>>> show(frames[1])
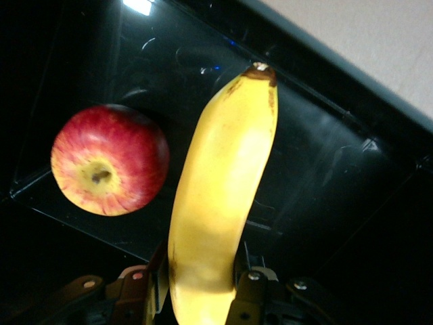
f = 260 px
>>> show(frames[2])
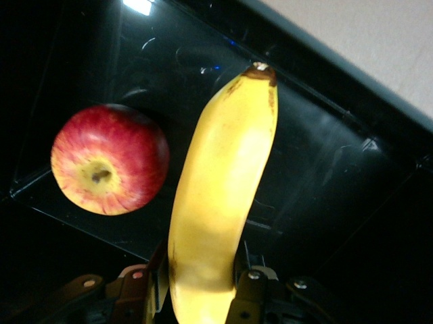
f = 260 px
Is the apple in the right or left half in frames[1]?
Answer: Left.
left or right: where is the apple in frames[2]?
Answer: Left.
